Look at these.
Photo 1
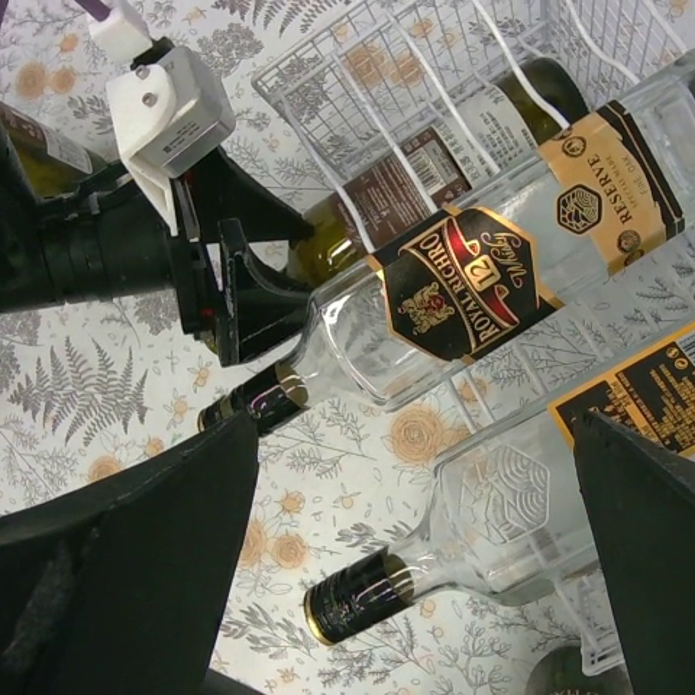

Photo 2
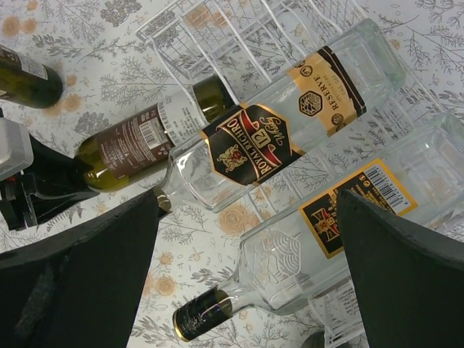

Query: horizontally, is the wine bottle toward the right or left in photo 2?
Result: left
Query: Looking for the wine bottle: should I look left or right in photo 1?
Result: right
